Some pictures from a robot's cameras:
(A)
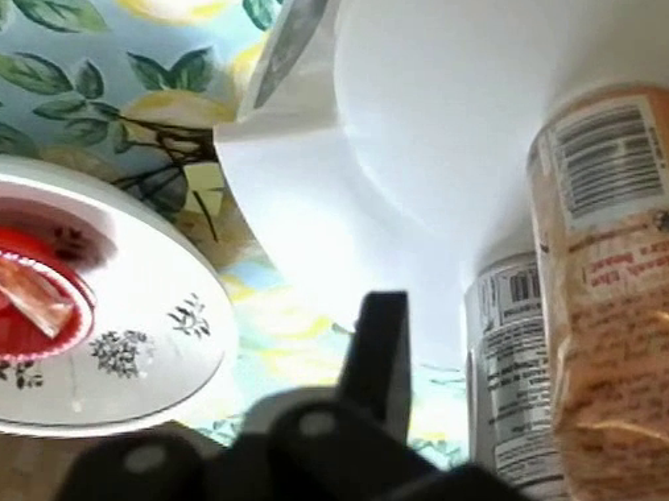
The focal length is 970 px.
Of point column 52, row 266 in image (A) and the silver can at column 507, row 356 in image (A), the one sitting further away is point column 52, row 266 in image (A).
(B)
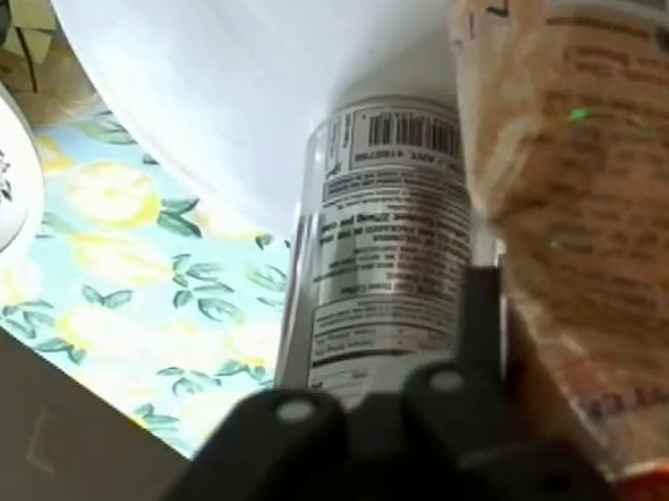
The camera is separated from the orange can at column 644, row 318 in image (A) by 216mm.
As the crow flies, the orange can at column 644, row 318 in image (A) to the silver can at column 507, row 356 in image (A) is 94mm.
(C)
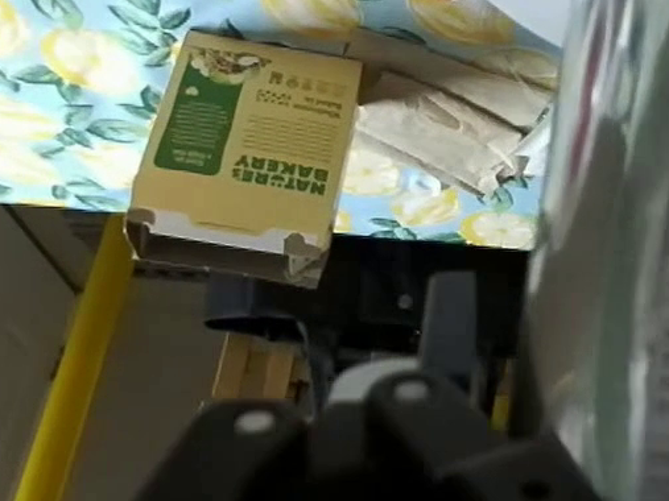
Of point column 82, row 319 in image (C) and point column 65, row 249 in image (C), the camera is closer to point column 82, row 319 in image (C).
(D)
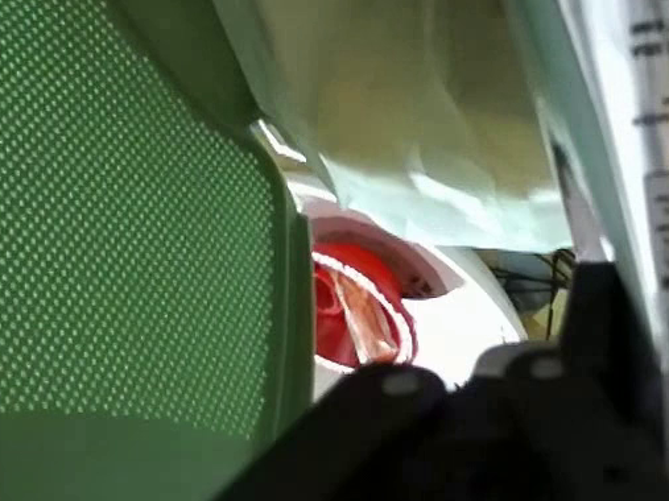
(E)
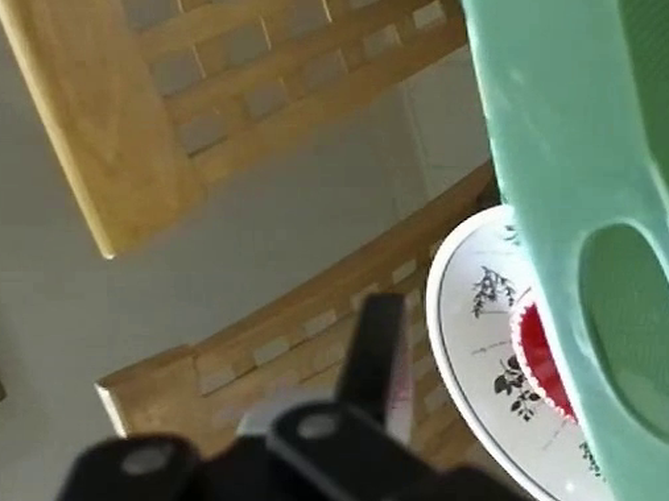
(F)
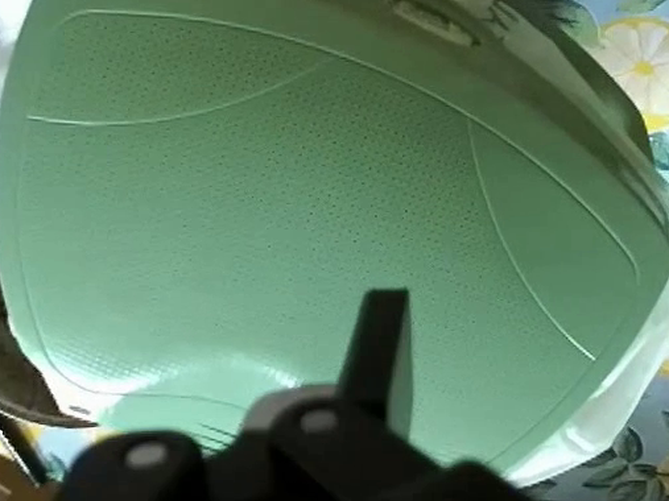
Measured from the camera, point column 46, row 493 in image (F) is 987mm away.
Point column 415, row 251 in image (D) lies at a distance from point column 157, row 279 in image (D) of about 418mm.
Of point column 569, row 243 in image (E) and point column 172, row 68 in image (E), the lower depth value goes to point column 569, row 243 in image (E).
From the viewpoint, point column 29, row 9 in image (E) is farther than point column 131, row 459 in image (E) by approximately 627mm.
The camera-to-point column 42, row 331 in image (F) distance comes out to 423mm.
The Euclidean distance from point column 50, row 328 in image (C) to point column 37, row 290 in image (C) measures 177mm.
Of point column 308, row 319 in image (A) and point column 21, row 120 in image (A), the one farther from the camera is point column 308, row 319 in image (A).
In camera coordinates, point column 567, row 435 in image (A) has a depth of 216mm.
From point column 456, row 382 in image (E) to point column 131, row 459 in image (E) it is 733mm.
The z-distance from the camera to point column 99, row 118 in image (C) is 853mm.
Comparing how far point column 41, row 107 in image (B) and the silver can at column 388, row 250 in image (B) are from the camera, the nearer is the silver can at column 388, row 250 in image (B).
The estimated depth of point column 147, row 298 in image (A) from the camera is 820mm.
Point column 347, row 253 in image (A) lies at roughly 341mm from the camera.
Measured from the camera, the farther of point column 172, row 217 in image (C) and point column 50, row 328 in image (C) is point column 50, row 328 in image (C).
